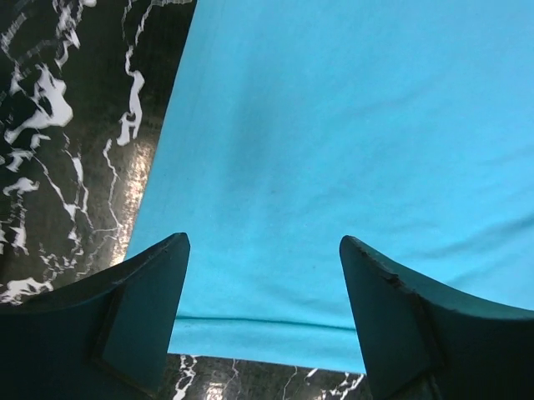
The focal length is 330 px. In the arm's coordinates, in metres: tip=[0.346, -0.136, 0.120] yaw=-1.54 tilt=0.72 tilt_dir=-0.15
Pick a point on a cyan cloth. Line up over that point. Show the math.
Cyan cloth: pixel (370, 120)
Going straight down, the gripper lands at: (244, 205)
Offset right in the picture ~ 0.098 m
Offset up in the picture ~ 0.067 m
Picture right, in the arm's axes = (cos(yaw), sin(yaw)) = (cos(-1.54), sin(-1.54)) = (0.031, -1.000)
Picture up, in the arm's axes = (-sin(yaw), cos(yaw)) = (1.000, 0.031)
Move = offset right * picture right + offset up * picture up = 0.098 * (0.031, -1.000) + 0.067 * (1.000, 0.031) = (0.070, -0.096) m
Goal = tip + move = (0.346, -0.136) + (0.070, -0.096) = (0.416, -0.232) m
Length of the move = sqrt(0.070**2 + (-0.096)**2) = 0.119 m
Lined up already (within 0.02 m)? 0.119 >= 0.02, so no
